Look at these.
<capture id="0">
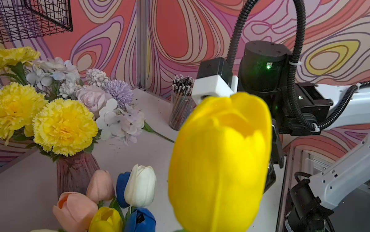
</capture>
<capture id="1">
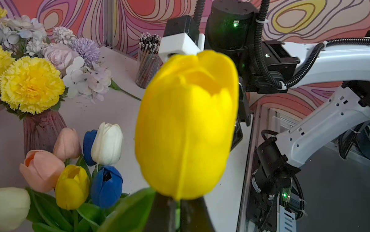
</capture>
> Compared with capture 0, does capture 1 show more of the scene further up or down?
down
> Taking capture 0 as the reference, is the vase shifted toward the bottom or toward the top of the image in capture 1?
toward the top
